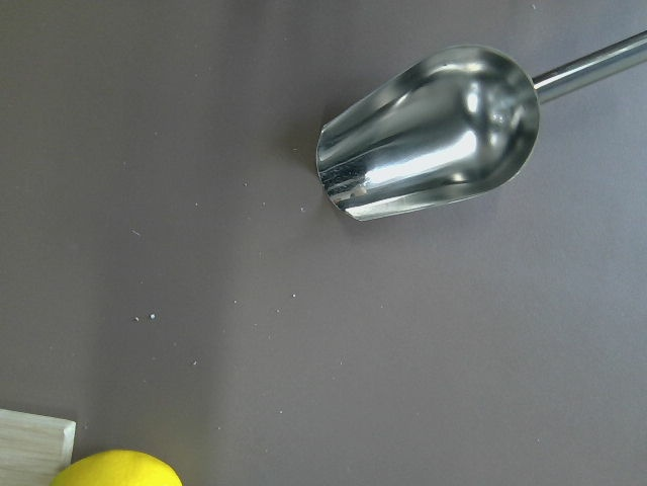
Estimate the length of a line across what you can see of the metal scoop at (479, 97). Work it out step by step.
Actual span ≈ 9.2 cm
Endpoints: (456, 46), (514, 174)
Span in the image = √((514 - 456)² + (174 - 46)²) = 141 px
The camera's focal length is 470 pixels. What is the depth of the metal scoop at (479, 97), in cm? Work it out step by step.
Depth = focal length × actual span / span in the image = 470 × 9.2 / 141 = 30.7 cm
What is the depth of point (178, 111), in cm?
33.1
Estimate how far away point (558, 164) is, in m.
0.35
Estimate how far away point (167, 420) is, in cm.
34.2
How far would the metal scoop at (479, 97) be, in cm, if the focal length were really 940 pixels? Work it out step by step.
Depth = focal length × actual span / span in the image = 940 × 9.2 / 141 = 61.3 cm
